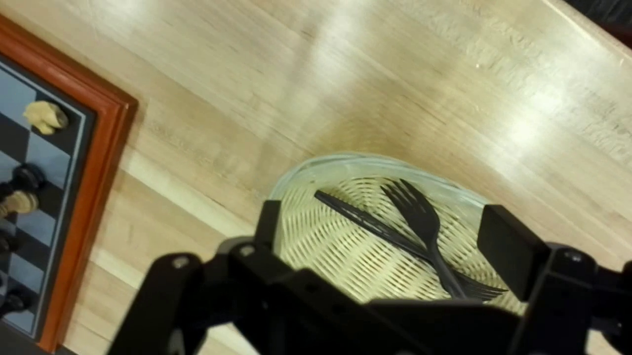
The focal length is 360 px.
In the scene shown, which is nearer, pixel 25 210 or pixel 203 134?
pixel 203 134

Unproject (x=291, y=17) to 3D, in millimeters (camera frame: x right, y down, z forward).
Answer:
(-17, -108, 244)

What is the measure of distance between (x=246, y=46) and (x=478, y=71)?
0.519 feet

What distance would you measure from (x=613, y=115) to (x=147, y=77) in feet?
1.08

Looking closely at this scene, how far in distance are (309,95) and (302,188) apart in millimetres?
75

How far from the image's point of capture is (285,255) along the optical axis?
0.32m

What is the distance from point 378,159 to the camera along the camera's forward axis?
0.26 m

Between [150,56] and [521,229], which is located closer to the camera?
[521,229]

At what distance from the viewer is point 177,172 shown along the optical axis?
31.6 centimetres

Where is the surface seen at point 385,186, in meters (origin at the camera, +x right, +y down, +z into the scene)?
(0.052, 0.007, 0.275)

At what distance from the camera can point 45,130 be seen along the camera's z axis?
0.30 m

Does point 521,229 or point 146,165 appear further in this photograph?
point 146,165

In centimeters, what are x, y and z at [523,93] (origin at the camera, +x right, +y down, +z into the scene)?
(13.3, -5.4, 23.3)

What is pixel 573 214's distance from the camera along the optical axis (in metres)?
0.26

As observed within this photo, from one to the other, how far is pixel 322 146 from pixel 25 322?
419 millimetres

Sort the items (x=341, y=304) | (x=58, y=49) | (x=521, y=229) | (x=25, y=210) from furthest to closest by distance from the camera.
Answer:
(x=25, y=210) > (x=58, y=49) > (x=521, y=229) > (x=341, y=304)

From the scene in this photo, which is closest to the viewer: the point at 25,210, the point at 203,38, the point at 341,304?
the point at 341,304

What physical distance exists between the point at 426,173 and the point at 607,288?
15.3cm

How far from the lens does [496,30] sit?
0.720 feet

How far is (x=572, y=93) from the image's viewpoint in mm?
228

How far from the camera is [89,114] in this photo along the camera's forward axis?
0.29 metres

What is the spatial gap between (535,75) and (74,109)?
33.7cm

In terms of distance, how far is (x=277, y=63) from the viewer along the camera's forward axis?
259 millimetres
